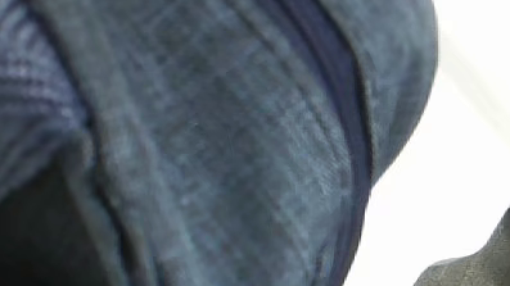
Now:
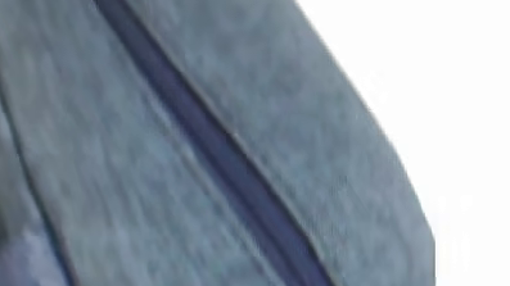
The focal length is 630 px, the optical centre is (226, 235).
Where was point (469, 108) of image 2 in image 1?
out of view
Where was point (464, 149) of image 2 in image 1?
[462, 28]
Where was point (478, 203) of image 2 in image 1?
[479, 84]
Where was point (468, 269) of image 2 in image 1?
[472, 153]
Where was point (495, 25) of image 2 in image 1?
out of view
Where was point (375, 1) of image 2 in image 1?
out of view
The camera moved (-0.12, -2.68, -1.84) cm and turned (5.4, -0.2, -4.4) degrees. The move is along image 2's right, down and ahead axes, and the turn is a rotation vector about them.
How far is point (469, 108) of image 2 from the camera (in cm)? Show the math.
Match in image 1: out of view, so can't triangulate
Estimated depth ≈ 54.3 cm
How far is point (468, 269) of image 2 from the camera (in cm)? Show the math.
Match in image 1: (472, 153)
Lens distortion: small
Corrected for the turn = (472, 153) rotated by (-5.4, 0.2, 4.4) degrees = (476, 232)
Parallax in y = 232 − 269 = -37 px
Pixels from centre = 232 − 235 = -3 px
Depth = (focal length × move down − pixels from centre × move ahead) ÷ parallax = (630 × (-2.68) − (-3) × (-1.84)) ÷ (-37) = (-1688.4 − 5.52) ÷ (-37) = -1693.92 ÷ (-37) = 45.8 cm
